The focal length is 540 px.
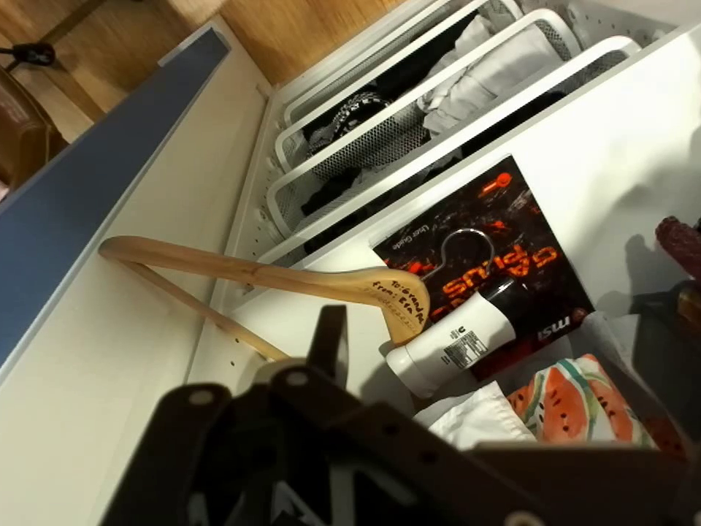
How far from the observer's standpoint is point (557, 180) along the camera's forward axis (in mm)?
448

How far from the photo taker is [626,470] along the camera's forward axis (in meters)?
0.087

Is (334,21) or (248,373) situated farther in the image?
(334,21)

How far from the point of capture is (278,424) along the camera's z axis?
113 millimetres

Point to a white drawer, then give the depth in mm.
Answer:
(621, 161), 444 mm

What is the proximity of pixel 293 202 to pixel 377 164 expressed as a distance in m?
0.142

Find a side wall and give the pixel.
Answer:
[140,344]

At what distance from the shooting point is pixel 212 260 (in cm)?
45.4

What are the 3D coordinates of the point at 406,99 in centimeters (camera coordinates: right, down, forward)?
(8.0, -23.1, 75.4)

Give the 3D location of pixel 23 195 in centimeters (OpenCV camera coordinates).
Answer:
(-27.1, -5.6, 46.9)

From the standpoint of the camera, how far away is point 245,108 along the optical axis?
3.321 feet

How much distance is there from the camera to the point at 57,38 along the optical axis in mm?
1204

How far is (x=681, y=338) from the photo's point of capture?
0.129 metres

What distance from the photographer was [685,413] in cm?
12.7

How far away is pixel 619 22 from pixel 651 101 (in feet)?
0.468

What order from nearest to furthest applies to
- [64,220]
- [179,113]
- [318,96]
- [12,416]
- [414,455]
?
[414,455]
[12,416]
[64,220]
[179,113]
[318,96]

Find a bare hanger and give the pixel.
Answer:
(249,270)

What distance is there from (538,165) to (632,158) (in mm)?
84

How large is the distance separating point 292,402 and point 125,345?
355mm

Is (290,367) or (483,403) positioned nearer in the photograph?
(290,367)
